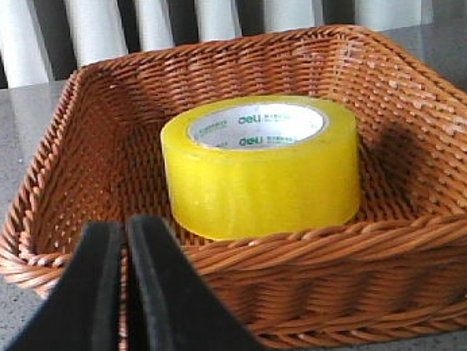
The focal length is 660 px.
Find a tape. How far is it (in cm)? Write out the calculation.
Position in the image: (261, 166)
Edges: (166, 177), (358, 153)
Span in the image = sqrt((358 - 166)^2 + (177 - 153)^2) = 193 px
Physical span ≈ 10.5 cm
Depth = focal length * physical span / span in the image = 660 * 10.5 / 193 = 35.9 cm
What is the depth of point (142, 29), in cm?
77.9
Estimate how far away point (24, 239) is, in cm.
28.5
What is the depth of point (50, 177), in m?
0.36
